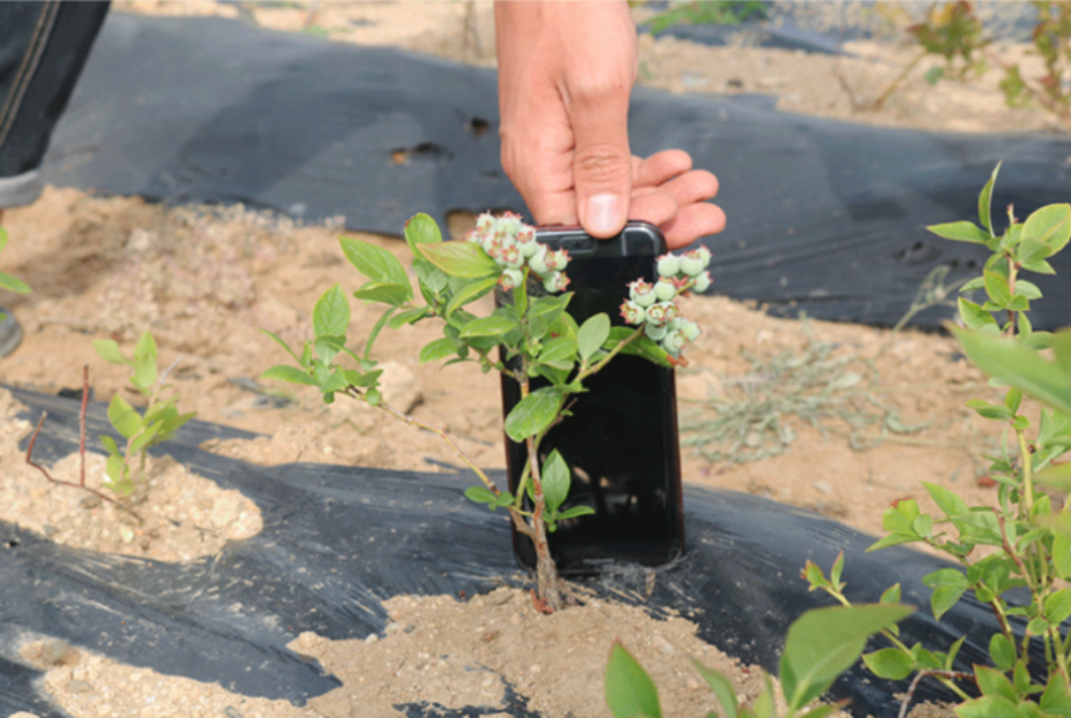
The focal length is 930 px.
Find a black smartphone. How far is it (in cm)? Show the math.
Pixel: (612, 423)
Edge pixels: (607, 241), (612, 560)
Apparent size = √((612 - 607)² + (560 - 241)²) = 319 px
Real size ≈ 15.6 cm
Distance from the camera = focal length · real size / apparent size = 930 · 15.6 / 319 = 45.5 cm
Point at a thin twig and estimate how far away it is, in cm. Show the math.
Pixel: (83, 423)
Edge pixels: (80, 485), (87, 362)
Apparent size = √((87 - 80)² + (485 - 362)²) = 123 px
Real size ≈ 6.4 cm
Distance from the camera = focal length · real size / apparent size = 930 · 6.4 / 123 = 48.4 cm
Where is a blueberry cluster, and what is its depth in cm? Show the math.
Pixel: (663, 298)
Edge pixels: (649, 338), (700, 247)
Apparent size = √((700 - 649)² + (338 - 247)²) = 104 px
Real size ≈ 3.8 cm
Distance from the camera = focal length · real size / apparent size = 930 · 3.8 / 104 = 34.0 cm
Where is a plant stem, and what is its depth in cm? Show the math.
Pixel: (540, 537)
Edge pixels: (530, 437), (550, 611)
Apparent size = √((550 - 530)² + (611 - 437)²) = 175 px
Real size ≈ 8.1 cm
Distance from the camera = focal length · real size / apparent size = 930 · 8.1 / 175 = 43.0 cm
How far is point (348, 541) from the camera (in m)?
0.493
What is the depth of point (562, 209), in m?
0.539
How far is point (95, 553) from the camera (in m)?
0.479
